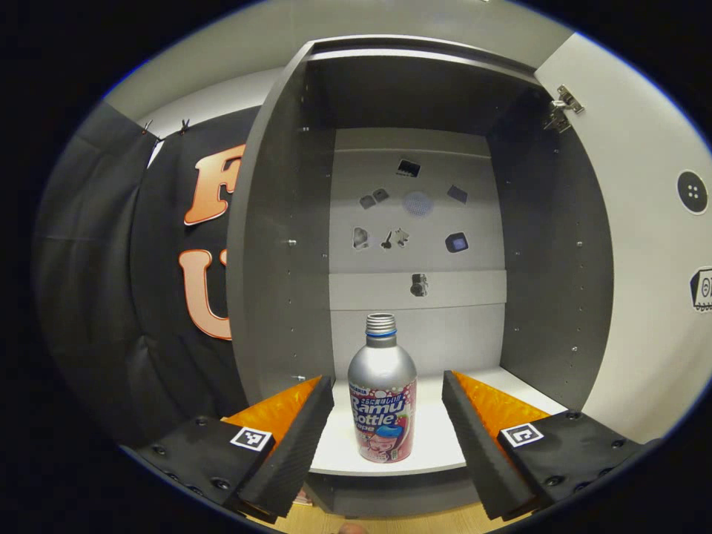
### Check: the shelf located at 444,437 nearer than 50 cm to camera?
A) Yes B) No
A)

### How far into the scene is the bottle located at 383,400, counting from the camera?
A) 9 cm B) 59 cm C) 17 cm D) 32 cm
C)

### What's the z-distance of the point at 530,366 from the camera?
A) 31 cm B) 15 cm
A)

